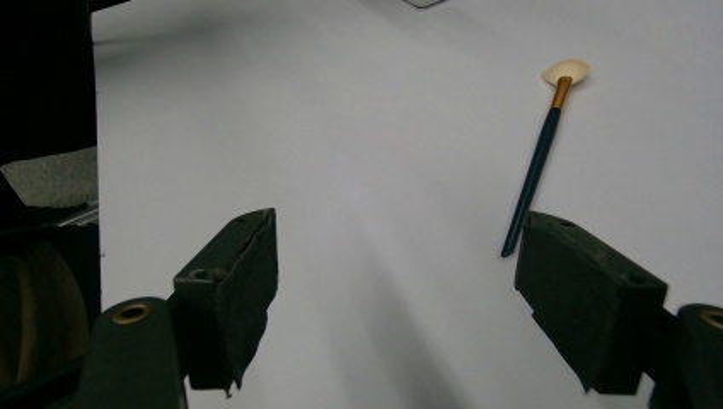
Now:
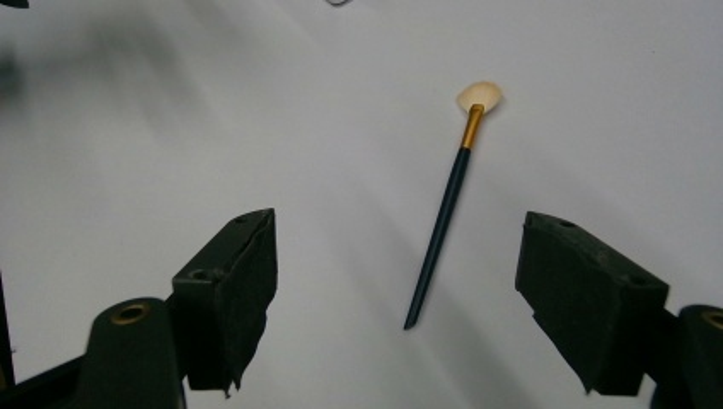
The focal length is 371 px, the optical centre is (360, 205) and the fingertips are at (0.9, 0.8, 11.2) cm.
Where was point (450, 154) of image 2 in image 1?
[538, 117]
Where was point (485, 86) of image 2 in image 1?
[573, 63]
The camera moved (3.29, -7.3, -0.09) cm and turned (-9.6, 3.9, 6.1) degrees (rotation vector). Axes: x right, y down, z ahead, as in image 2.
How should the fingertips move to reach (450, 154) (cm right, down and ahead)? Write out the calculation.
Same point in image 1: (538, 117)
Lens distortion: small
With the camera's turn undone = (538, 117) rotated by (9.6, -3.9, -6.1) degrees = (504, 34)
Disparity in y = 34 - 154 = -120 px
Pixels from centre = 34 - 205 = -171 px
Depth = (focal length × move down - pixels from centre × move ahead) / disparity = (371 × (-7.3) - (-171) × (-0.09)) / (-120) = (-2708.3 - 15.39) / (-120) = -2723.69 / (-120) = 22.7 cm
Right of the camera = (x - centre x) × depth / focal length = (450 - 360) × 22.7 / 371 = 5.5 cm
Down from the camera = (y - centre y) × depth / focal length = (154 - 205) × 22.7 / 371 = -3.1 cm
Offset = (right, down, depth) - fingertips = (5.5, -3.1, 22.7) - (0.9, 0.8, 11.2) = (4.6, -3.9, 11.5) cm
Would closing now pinch that exact spot? no
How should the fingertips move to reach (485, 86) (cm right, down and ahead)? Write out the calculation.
Same point in image 1: (573, 63)
Lens distortion: small
With the camera's turn undone = (573, 63) rotated by (9.6, -3.9, -6.1) degrees = (537, -29)
Disparity in y = -29 - 86 = -115 px
Pixels from centre = -29 - 205 = -234 px
Depth = (focal length × move down - pixels from centre × move ahead) / disparity = (371 × (-7.3) - (-234) × (-0.09)) / (-115) = (-2708.3 - 21.06) / (-115) = -2729.36 / (-115) = 23.7 cm
Right of the camera = (x - centre x) × depth / focal length = (485 - 360) × 23.7 / 371 = 8.0 cm
Down from the camera = (y - centre y) × depth / focal length = (86 - 205) × 23.7 / 371 = -7.6 cm
Offset = (right, down, depth) - fingertips = (8.0, -7.6, 23.7) - (0.9, 0.8, 11.2) = (7.1, -8.4, 12.5) cm
Would closing now pinch that exact spot? no
